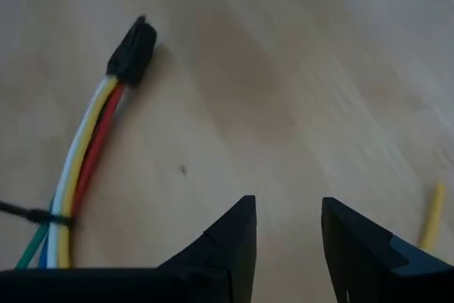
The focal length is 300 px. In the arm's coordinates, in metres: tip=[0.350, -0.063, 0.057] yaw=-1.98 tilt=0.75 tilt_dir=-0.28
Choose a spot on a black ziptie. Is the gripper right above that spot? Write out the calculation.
Black ziptie: pixel (17, 212)
Spot straight below the gripper: (288, 233)
Error right in the image: about -0.158 m
Error up in the image: about 0.012 m
Image right, in the arm's axes = (cos(yaw), sin(yaw)) = (cos(-1.98), sin(-1.98)) = (-0.398, -0.917)
Image up, in the arm's axes = (-sin(yaw), cos(yaw)) = (0.917, -0.398)
Move = error right * image right + error up * image up = -0.158 * (-0.398, -0.917) + 0.012 * (0.917, -0.398) = (0.074, 0.140) m
Target = tip + move = (0.350, -0.063) + (0.074, 0.140) = (0.424, 0.077) m
Distance to move = sqrt(0.074^2 + 0.140^2) = 0.158 m
Lined up (within 0.02 m)? 0.158 >= 0.02, so no
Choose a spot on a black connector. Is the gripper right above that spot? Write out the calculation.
Black connector: pixel (134, 47)
Spot straight below the gripper: (288, 233)
Error right in the image: about -0.092 m
Error up in the image: about 0.111 m
Image right, in the arm's axes = (cos(yaw), sin(yaw)) = (cos(-1.98), sin(-1.98)) = (-0.398, -0.917)
Image up, in the arm's axes = (-sin(yaw), cos(yaw)) = (0.917, -0.398)
Move = error right * image right + error up * image up = -0.092 * (-0.398, -0.917) + 0.111 * (0.917, -0.398) = (0.138, 0.040) m
Target = tip + move = (0.350, -0.063) + (0.138, 0.040) = (0.488, -0.023) m
Distance to move = sqrt(0.138^2 + 0.040^2) = 0.144 m
Lined up (within 0.02 m)? 0.144 >= 0.02, so no
